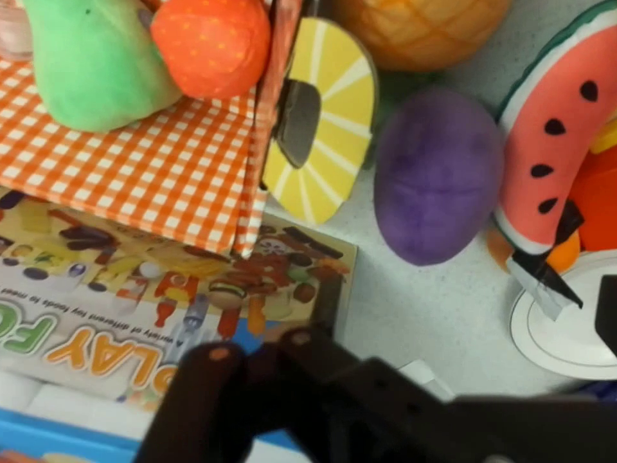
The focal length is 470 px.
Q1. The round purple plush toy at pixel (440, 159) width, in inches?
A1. Around 2.3 in across.

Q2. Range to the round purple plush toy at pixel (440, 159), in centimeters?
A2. Maybe 20.2 cm.

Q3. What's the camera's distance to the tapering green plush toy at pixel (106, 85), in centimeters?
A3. 21.4 cm, roughly.

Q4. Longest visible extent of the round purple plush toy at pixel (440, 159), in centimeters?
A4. About 8.1 cm.

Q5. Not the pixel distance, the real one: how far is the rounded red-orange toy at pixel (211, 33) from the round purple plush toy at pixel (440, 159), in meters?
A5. That's roughly 0.113 m.

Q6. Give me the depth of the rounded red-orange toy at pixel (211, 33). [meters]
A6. Looks like 0.204 m.

